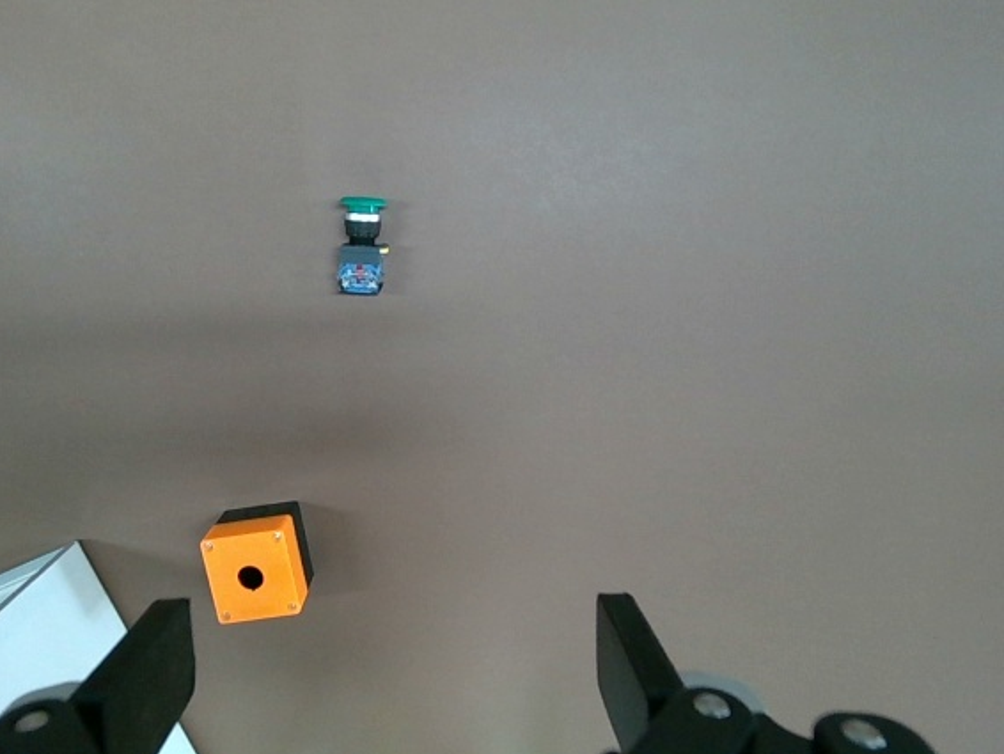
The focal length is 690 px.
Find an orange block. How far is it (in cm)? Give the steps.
Pixel: (256, 557)
Opposite edges: (249, 507), (264, 618)
Apparent size = √((264 - 249)² + (618 - 507)²) = 112 px
Real size ≈ 9.7 cm
Depth = focal length · real size / apparent size = 690 · 9.7 / 112 = 59.8 cm
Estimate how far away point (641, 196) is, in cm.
57.2
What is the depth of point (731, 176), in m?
0.568
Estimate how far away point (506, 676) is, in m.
0.660
